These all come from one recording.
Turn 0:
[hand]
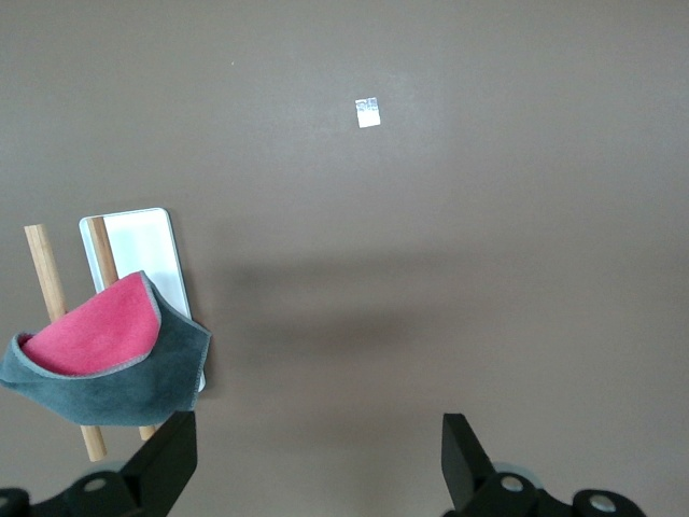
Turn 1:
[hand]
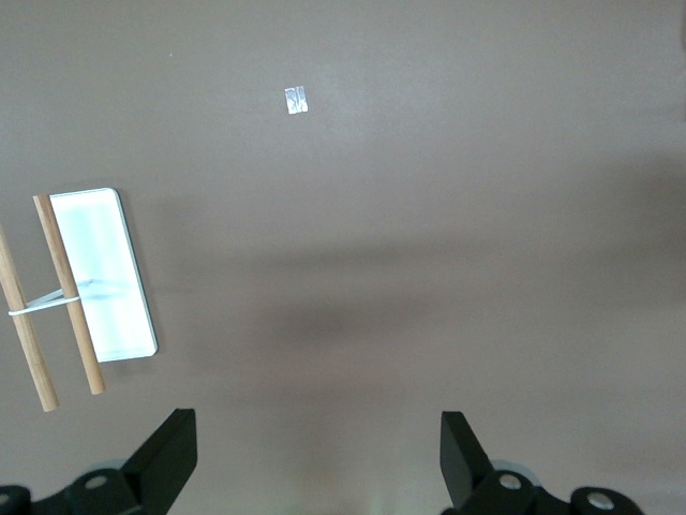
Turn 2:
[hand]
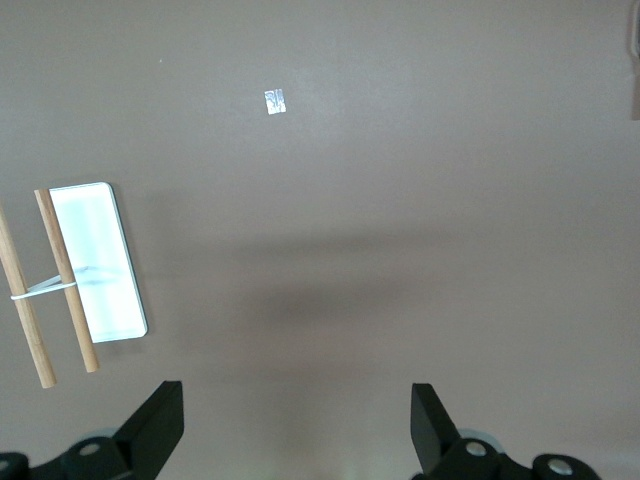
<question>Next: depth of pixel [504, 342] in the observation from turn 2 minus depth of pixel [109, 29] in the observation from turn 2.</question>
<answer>around 10 cm</answer>
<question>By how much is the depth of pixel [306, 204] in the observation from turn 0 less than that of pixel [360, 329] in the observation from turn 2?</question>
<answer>11 cm</answer>
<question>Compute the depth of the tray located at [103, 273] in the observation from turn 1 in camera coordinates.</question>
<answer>around 57 cm</answer>
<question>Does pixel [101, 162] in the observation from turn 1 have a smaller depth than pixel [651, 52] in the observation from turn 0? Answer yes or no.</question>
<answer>no</answer>
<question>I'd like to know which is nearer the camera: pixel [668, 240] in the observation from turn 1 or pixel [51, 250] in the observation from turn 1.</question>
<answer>pixel [51, 250] in the observation from turn 1</answer>
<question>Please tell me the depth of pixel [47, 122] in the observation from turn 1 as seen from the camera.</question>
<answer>around 53 cm</answer>
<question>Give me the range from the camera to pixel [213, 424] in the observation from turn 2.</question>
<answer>around 64 cm</answer>
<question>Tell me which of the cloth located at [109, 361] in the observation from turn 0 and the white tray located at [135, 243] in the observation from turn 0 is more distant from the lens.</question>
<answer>the white tray</answer>
